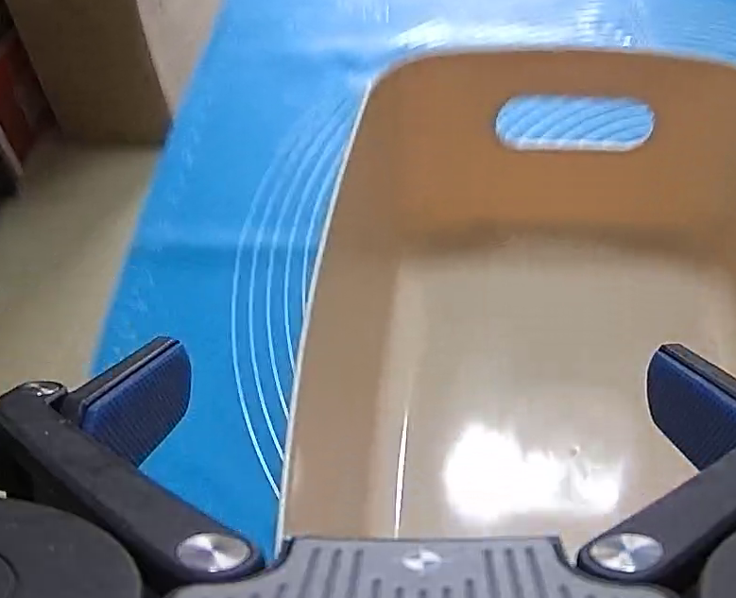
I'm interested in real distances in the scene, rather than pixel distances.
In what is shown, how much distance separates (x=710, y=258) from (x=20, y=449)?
35.9cm

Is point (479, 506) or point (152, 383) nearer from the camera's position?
point (152, 383)

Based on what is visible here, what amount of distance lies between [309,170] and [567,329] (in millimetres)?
189

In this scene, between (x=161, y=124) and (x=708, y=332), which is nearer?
(x=708, y=332)

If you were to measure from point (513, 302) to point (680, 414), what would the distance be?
9.40 inches

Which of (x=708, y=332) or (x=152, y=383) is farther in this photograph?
(x=708, y=332)

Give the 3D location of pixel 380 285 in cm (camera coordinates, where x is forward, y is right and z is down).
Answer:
(35.2, 0.6, -0.7)

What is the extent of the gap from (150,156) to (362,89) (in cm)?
75.4

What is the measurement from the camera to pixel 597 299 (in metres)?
0.359

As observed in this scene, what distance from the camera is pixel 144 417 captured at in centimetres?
12.6

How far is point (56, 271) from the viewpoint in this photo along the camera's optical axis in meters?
1.007

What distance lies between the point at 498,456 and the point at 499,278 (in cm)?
10.1

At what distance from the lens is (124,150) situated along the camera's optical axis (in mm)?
1155

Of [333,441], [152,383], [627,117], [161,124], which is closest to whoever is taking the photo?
[152,383]

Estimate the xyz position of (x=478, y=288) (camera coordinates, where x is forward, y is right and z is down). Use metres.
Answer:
(0.371, 0.058, -0.005)

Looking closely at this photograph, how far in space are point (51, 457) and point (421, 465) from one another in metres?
0.253

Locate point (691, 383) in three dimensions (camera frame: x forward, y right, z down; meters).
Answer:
(0.122, 0.059, 0.017)

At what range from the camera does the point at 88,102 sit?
109.0 cm

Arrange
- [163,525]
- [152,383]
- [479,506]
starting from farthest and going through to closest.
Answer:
[479,506] > [152,383] > [163,525]

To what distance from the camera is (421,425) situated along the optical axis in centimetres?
33.0

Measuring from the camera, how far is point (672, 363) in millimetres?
131

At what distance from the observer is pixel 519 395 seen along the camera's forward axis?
1.097ft

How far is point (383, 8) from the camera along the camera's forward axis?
53.5 cm
